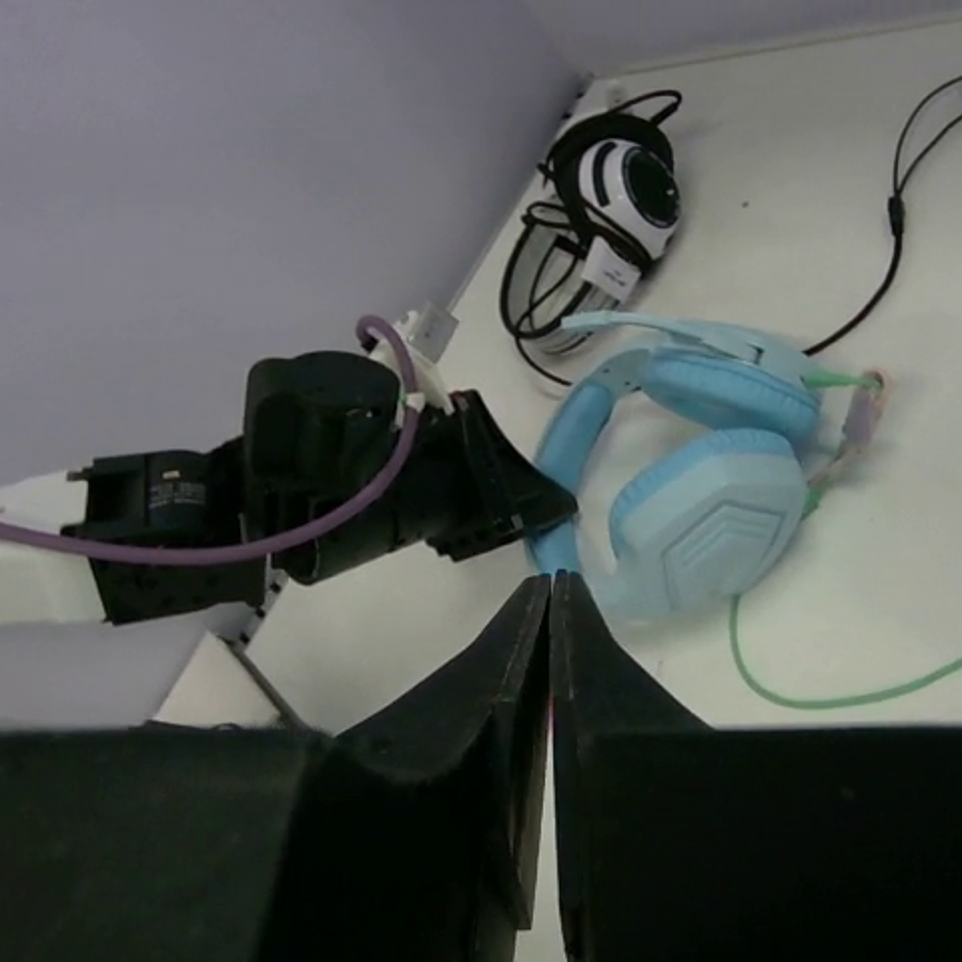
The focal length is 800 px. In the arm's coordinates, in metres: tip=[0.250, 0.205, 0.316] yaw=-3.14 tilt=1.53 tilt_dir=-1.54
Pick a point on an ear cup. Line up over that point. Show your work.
Ear cup: pixel (718, 391)
Where the gripper would land: (960, 859)
Offset right in the image ≈ -0.038 m
Offset up in the image ≈ 0.220 m
Image right, in the arm's axes = (cos(yaw), sin(yaw)) = (cos(-3.14), sin(-3.14)) = (-1.000, -0.002)
Image up, in the arm's axes = (-sin(yaw), cos(yaw)) = (0.002, -1.000)
Move = offset right × image right + offset up × image up = -0.038 × (-1.000, -0.002) + 0.220 × (0.002, -1.000) = (0.038, -0.220) m
Target = tip + move = (0.250, 0.205) + (0.038, -0.220) = (0.288, -0.015) m
Distance to move = √(0.038² + (-0.220)²) = 0.223 m
Lined up before moving (within 0.02 m)? 0.223 ≥ 0.02, so no
